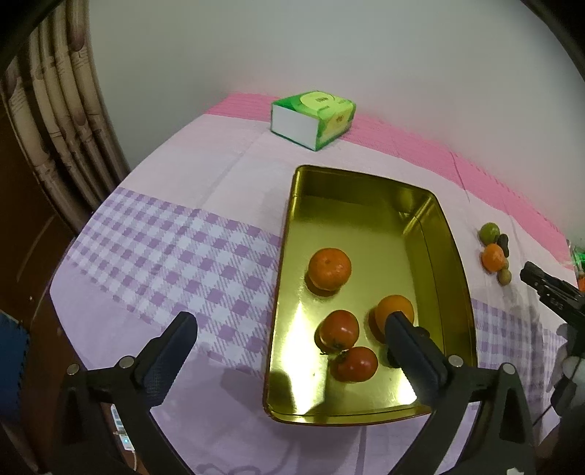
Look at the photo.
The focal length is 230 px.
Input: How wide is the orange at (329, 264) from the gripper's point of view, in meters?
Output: 0.038 meters
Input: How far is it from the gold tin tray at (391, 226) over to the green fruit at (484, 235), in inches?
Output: 7.1 inches
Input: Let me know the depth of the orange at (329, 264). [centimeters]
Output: 18.8 centimeters
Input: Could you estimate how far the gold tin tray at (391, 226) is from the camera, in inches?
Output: 10.1 inches
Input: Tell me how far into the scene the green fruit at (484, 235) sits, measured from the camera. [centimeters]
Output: 25.5 centimeters
